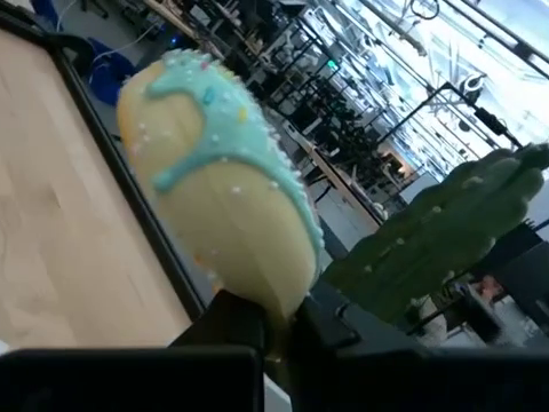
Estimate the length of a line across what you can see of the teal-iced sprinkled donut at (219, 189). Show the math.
Physical size ≈ 6.0 cm
Edge pixels: (147, 68), (300, 303)
Size in pixels = √((300 - 147)² + (303 - 68)²) = 280 px
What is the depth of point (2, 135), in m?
0.433
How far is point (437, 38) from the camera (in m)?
3.942
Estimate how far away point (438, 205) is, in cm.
27.3
